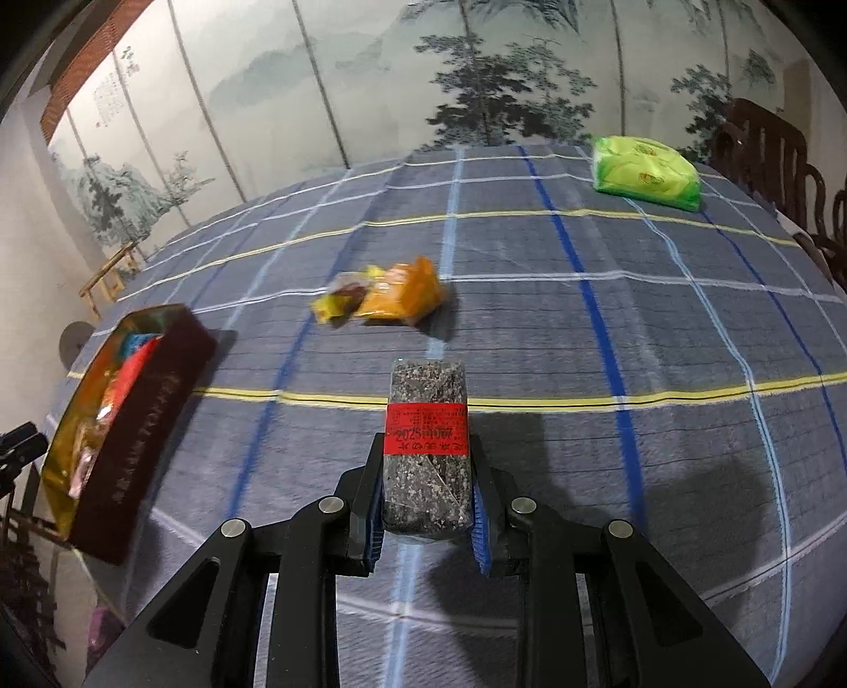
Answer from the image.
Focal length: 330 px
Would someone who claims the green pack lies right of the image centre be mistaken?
No
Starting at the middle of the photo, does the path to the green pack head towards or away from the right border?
Towards
